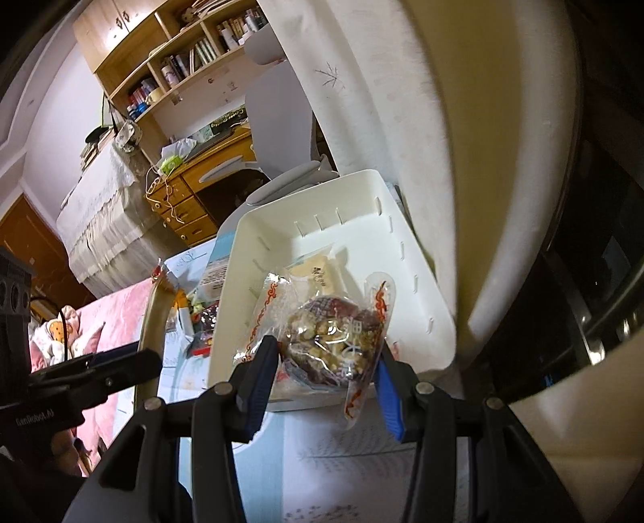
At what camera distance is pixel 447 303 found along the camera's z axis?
18.3 cm

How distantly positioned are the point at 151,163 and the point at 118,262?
2.678ft

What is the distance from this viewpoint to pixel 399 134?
5.85 inches

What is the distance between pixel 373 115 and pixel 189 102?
5.295ft

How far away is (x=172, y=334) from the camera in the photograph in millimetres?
423

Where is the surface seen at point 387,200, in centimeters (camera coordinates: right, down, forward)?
(9.5, -11.3, 34.4)

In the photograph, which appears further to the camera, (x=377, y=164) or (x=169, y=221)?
(x=169, y=221)

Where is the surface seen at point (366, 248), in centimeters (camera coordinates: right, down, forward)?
(6.9, -4.6, 38.1)

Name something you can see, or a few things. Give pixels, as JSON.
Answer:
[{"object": "white bin", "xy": [415, 266]}]

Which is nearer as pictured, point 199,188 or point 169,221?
point 199,188

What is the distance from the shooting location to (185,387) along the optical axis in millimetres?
334

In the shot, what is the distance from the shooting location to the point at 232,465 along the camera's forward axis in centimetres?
4.5

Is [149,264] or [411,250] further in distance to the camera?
[149,264]

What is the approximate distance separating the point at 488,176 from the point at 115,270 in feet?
7.434

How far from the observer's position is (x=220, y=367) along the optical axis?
245mm

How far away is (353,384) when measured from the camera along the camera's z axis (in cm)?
9.1

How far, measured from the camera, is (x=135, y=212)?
122.7 centimetres

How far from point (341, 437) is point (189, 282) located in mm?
462
